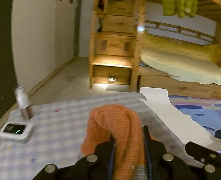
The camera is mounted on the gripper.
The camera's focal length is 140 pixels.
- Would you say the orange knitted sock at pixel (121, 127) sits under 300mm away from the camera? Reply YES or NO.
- YES
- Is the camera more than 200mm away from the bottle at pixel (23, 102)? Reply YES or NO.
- YES
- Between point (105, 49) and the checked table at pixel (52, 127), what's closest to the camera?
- From the camera's viewpoint, the closer of point (105, 49) and the checked table at pixel (52, 127) is the checked table at pixel (52, 127).
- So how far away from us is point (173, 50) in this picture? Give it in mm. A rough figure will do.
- The camera depth at point (173, 50) is 2048mm.
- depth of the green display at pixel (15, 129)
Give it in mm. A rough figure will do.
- The picture puts the green display at pixel (15, 129) at a depth of 267mm.
